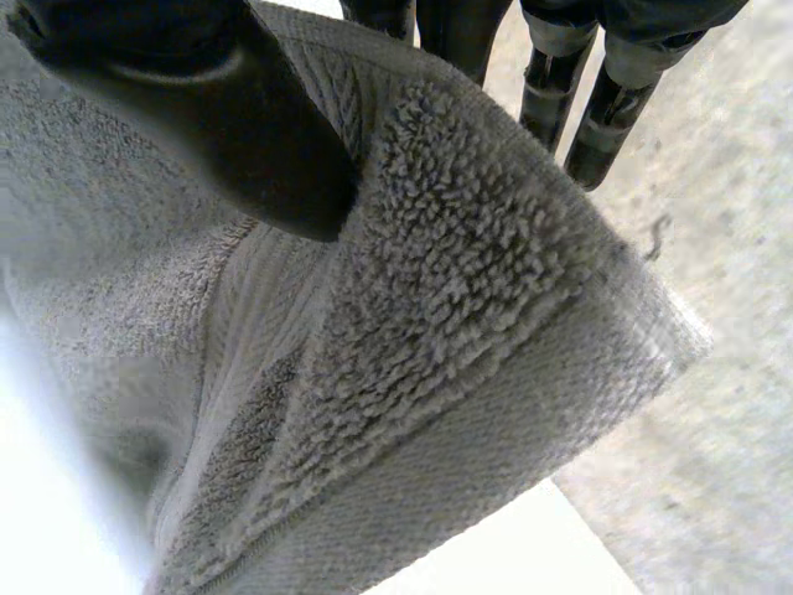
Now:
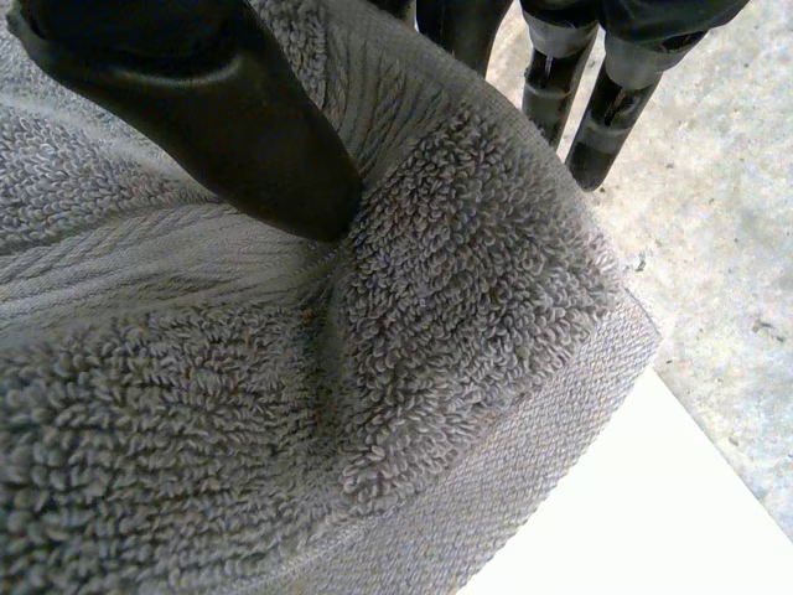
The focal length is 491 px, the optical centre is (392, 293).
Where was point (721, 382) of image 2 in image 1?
[650, 553]
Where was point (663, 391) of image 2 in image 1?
[605, 561]
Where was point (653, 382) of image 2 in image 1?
[596, 553]
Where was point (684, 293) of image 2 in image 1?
[612, 477]
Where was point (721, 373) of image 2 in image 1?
[649, 545]
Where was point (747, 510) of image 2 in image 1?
out of view
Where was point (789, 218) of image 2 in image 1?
[674, 423]
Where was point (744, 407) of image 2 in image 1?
[670, 575]
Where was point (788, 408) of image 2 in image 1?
[703, 577]
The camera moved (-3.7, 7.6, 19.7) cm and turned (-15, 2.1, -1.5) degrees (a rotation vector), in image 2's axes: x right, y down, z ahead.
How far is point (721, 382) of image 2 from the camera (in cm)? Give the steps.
Match in image 1: (650, 553)
Lens distortion: small
Without the rotation = (650, 553) rotated by (15, -2.1, 1.5) degrees = (600, 408)
Disparity in x = 600 − 721 = -121 px
Pixels from centre = 600 − 392 = 208 px
Depth = (focal length × move right − pixels from centre × move ahead) ÷ disparity = (491 × (-3.7) − 208 × 19.7) ÷ (-121) = (-1816.7 − 4097.6) ÷ (-121) = -5914.3 ÷ (-121) = 48.9 cm
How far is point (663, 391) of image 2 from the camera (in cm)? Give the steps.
Match in image 1: (605, 561)
Lens distortion: small
Without the rotation = (605, 561) rotated by (15, -2.1, 1.5) degrees = (560, 414)
Disparity in x = 560 − 663 = -103 px
Pixels from centre = 560 − 392 = 168 px
Depth = (focal length × move right − pixels from centre × move ahead) ÷ disparity = (491 × (-3.7) − 168 × 19.7) ÷ (-103) = (-1816.7 − 3309.6) ÷ (-103) = -5126.3 ÷ (-103) = 49.8 cm
